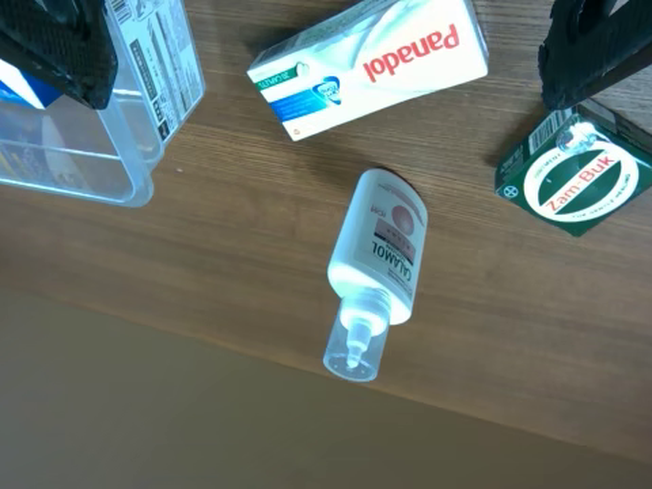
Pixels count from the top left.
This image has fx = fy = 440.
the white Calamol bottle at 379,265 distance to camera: 0.25 meters
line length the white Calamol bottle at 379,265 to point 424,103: 0.10 meters
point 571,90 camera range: 0.08 meters
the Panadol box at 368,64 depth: 0.22 meters
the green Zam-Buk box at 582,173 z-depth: 0.24 meters
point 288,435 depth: 0.55 meters
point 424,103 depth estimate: 0.26 meters
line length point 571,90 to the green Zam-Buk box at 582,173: 0.18 meters
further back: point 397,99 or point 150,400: Point 150,400
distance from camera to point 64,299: 0.67 meters
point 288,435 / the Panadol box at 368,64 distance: 0.47 meters
